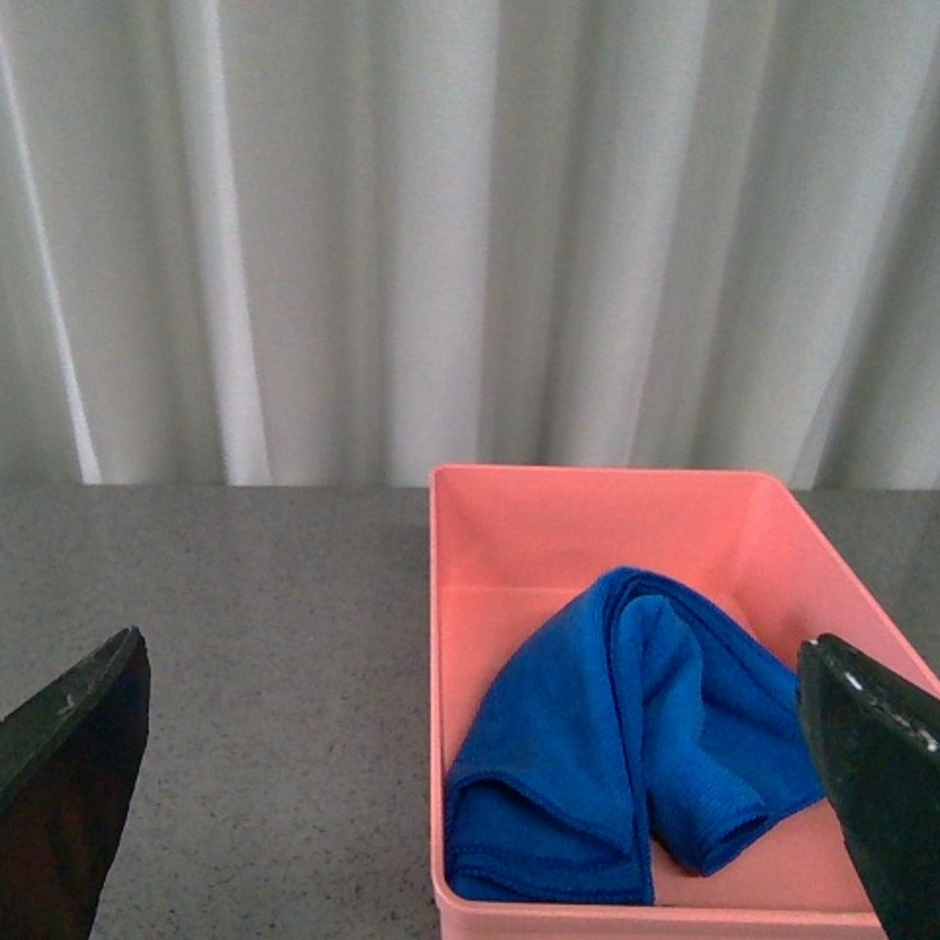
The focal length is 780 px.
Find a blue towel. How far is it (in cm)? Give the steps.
Location: (641, 719)
Edge pixels: (526, 643), (683, 865)
Size in pixels = √((683 - 526)² + (865 - 643)²) = 272 px
True size ≈ 14.2 cm
Depth = focal length · true size / size in pixels = 780 · 14.2 / 272 = 40.7 cm
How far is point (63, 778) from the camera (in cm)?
7.8
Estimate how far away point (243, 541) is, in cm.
66.2
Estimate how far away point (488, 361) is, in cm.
68.8
